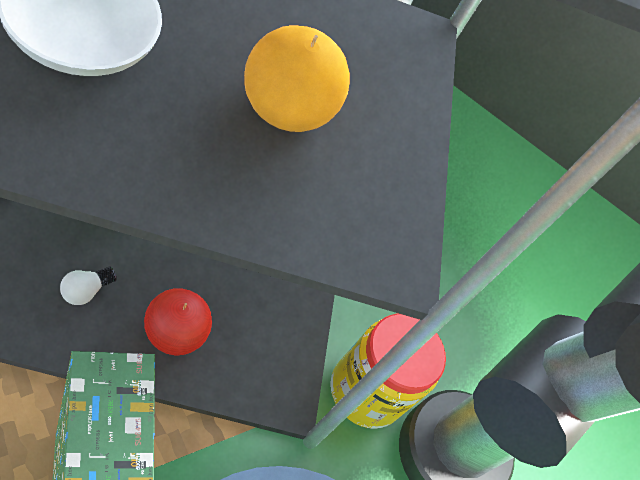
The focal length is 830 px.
[request] For the log: distance between the bulb located at (85, 284) and the jar located at (399, 384), in mm?
[reply] 317
[request] What is the depth value of the bowl located at (83, 32), in mm?
[reply] 626
[request] Estimate depth: the bulb located at (85, 284). I need it in mm.
[reply] 809
[request] Under 400 mm from the camera, the spot at pixel (443, 393)?
[reply] no
[request] Please tell me the depth of the spot at pixel (353, 199) as seen from the camera. I need it in mm.
[reply] 634
